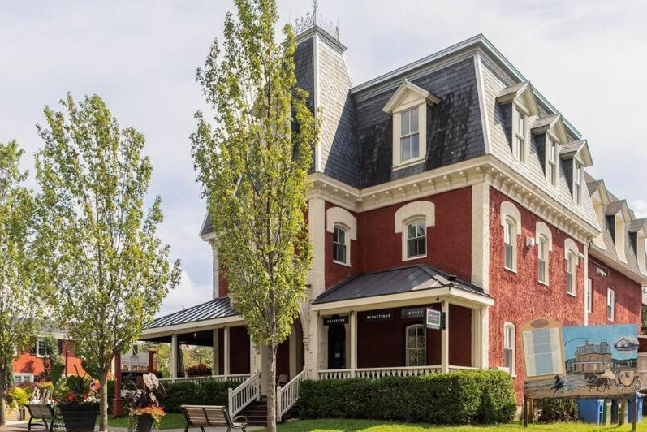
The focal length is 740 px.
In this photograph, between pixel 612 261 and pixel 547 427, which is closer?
pixel 547 427

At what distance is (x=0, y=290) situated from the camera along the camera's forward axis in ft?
84.0

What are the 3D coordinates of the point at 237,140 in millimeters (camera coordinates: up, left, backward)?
(1755, 1984, -17184)

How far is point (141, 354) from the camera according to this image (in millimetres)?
28518

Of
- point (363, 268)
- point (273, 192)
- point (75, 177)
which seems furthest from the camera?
point (363, 268)

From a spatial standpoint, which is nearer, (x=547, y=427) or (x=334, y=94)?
(x=547, y=427)

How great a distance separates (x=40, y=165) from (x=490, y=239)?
12913mm

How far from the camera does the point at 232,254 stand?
17.2 metres

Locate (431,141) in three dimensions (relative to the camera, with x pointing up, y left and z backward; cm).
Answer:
(233, -339, -2306)

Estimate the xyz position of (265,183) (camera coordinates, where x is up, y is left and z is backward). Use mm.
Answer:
(757, 1322, -17082)

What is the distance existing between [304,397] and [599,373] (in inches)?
323

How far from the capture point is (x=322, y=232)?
75.3 ft

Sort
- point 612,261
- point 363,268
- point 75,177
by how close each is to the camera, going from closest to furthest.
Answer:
point 75,177
point 363,268
point 612,261

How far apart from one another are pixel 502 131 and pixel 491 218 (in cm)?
297

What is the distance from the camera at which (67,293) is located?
20.2 m

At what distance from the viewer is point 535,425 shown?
64.2ft

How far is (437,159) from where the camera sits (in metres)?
22.6

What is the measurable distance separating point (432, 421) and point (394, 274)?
16.3 feet

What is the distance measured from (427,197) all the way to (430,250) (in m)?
1.65

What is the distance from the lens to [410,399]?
19.1 meters

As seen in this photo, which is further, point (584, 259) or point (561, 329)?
point (584, 259)

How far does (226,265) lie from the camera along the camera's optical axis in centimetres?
1768

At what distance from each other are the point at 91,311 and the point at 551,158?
16.2m
